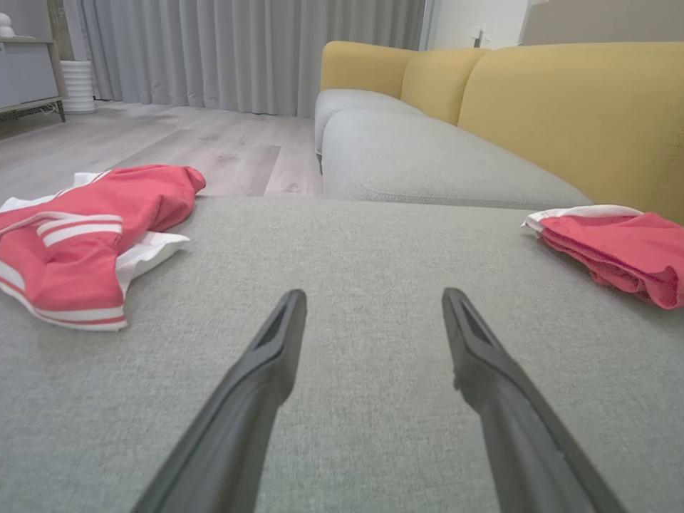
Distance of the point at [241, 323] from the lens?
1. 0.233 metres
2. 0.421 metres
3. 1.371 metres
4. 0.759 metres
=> 1
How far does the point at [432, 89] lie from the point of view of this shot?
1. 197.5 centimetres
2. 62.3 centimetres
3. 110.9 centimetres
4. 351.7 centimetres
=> 1
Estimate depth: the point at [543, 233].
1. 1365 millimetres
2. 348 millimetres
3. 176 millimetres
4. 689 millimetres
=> 2
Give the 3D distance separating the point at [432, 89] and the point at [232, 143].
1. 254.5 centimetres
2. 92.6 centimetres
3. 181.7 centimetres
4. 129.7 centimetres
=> 4
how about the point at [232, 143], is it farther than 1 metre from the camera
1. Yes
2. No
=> 1
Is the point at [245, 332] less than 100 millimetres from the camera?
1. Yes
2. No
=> 2
